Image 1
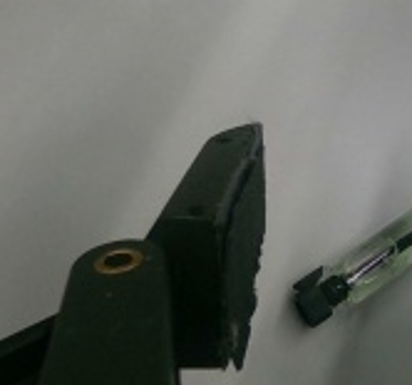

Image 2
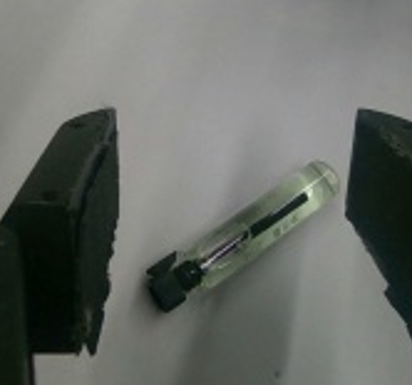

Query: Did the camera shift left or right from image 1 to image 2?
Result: right
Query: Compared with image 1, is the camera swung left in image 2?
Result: no
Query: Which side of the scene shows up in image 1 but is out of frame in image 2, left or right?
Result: left
